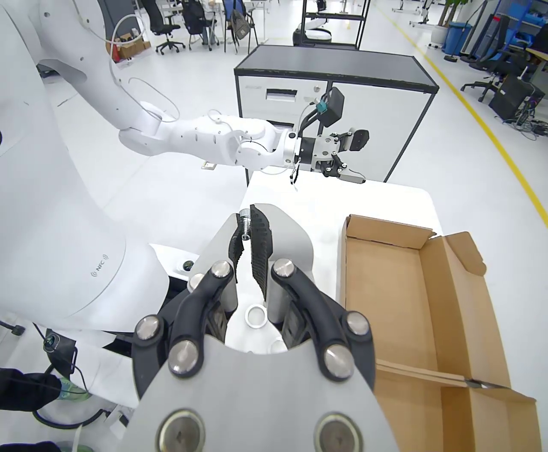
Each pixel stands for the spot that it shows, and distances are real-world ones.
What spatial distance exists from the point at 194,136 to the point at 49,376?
3.608 ft

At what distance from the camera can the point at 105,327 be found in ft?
1.18

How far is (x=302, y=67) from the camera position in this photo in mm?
789

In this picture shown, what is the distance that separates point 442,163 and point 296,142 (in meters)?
2.12

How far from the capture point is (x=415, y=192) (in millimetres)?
666

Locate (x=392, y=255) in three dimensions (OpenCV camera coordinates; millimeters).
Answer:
(333, 99, 528)

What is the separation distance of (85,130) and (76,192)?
3058mm

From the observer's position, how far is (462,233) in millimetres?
479

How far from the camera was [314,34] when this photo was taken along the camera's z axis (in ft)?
9.63

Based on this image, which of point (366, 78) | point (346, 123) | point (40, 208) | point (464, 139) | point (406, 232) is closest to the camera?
point (40, 208)

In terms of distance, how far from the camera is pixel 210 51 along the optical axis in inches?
163.30

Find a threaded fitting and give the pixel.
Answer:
(246,224)

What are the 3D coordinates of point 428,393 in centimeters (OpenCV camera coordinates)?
(30.8, 33.0, 35.2)

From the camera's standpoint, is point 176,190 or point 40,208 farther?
point 176,190

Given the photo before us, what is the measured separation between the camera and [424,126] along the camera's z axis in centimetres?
219.4

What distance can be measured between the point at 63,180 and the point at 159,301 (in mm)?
325

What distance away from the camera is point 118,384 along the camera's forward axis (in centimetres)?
63.1

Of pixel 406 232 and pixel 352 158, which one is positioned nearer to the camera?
pixel 406 232
